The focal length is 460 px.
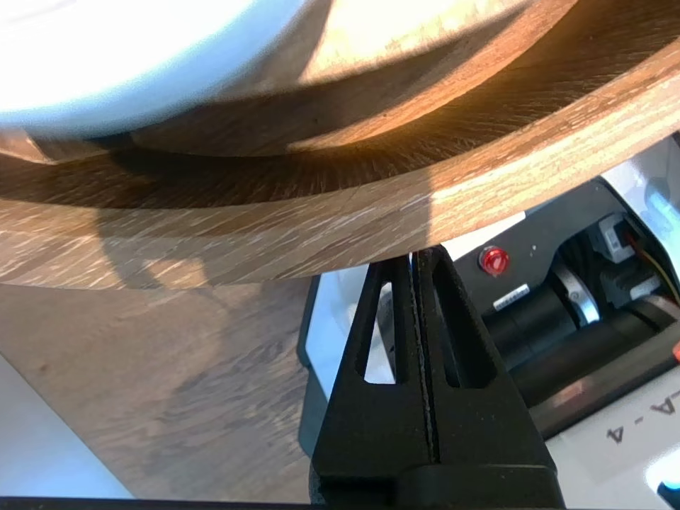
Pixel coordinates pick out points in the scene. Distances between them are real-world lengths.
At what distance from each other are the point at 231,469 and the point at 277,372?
0.757 ft

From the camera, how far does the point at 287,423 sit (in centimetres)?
86.8

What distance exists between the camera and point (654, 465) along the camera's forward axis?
0.219m

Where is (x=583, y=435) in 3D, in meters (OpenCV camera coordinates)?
(0.144, 0.108, 0.262)

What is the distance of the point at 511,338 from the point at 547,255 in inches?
4.92

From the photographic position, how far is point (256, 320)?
31.56 inches

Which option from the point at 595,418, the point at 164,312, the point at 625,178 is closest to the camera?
the point at 595,418

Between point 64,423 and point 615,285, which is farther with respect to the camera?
point 64,423

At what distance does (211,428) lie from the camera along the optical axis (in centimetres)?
86.3

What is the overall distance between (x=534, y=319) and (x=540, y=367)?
0.203m

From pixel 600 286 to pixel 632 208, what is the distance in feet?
0.439

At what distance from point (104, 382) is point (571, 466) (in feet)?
2.617

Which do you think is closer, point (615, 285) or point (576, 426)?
point (576, 426)

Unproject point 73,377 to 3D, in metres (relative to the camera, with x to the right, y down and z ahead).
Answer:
(-0.459, 0.212, 0.817)

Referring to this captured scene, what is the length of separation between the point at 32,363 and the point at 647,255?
3.136 feet

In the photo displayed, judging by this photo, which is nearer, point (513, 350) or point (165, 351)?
point (513, 350)

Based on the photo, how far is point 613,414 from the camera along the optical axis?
263 mm

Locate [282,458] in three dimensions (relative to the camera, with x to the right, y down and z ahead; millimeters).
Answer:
(-112, 395, 892)

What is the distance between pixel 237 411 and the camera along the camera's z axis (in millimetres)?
855

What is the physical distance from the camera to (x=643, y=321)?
35.4cm

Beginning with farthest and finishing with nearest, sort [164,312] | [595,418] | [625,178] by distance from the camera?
[164,312], [625,178], [595,418]

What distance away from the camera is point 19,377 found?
2.631 feet

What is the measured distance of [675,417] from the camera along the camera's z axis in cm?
23.6
